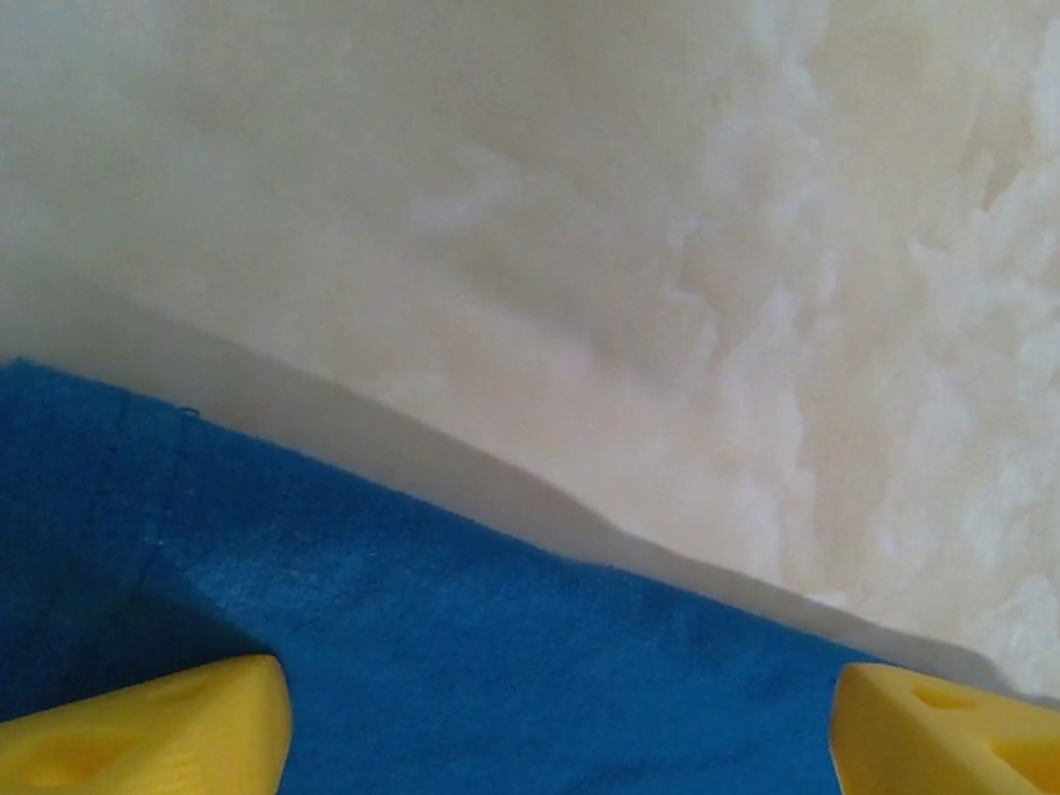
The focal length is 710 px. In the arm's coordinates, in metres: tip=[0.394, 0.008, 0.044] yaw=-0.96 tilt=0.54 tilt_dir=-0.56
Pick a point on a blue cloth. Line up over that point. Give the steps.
Blue cloth: at (507, 702)
Going straight down, the gripper lands at: (503, 635)
Offset right in the image ≈ 0.001 m
Offset up in the image ≈ -0.013 m
Image right, in the arm's axes = (cos(yaw), sin(yaw)) = (cos(-0.96), sin(-0.96)) = (0.574, -0.819)
Image up, in the arm's axes = (-sin(yaw), cos(yaw)) = (0.819, 0.574)
Move = offset right · image right + offset up · image up = 0.001 · (0.574, -0.819) + (-0.013) · (0.819, 0.574) = (-0.010, -0.008) m
Target = tip + move = (0.394, 0.008) + (-0.010, -0.008) = (0.384, 0.000) m
Distance to move = √((-0.010)² + (-0.008)²) = 0.013 m
Already lined up (within 0.02 m)? 0.013 < 0.02, so yes
